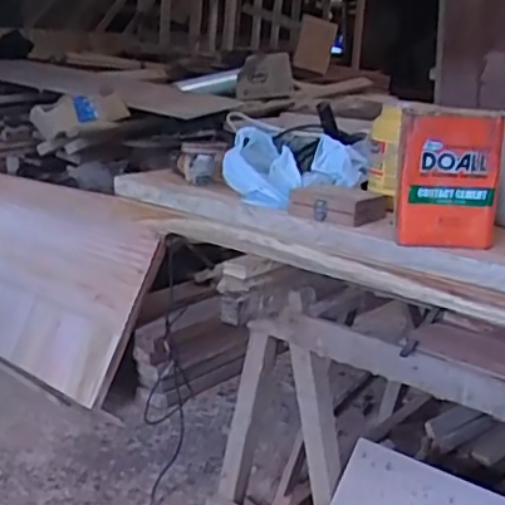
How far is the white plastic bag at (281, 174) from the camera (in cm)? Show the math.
Opposite edges: (221, 163), (365, 178)
True size ≈ 33.1 cm
Size in the image = √((365 − 221)² + (178 − 163)²) = 145 px
Focal length ≈ 710 px
Distance from the camera = focal length × true size ÷ size in the image = 710 × 33.1 ÷ 145 = 162.1 cm
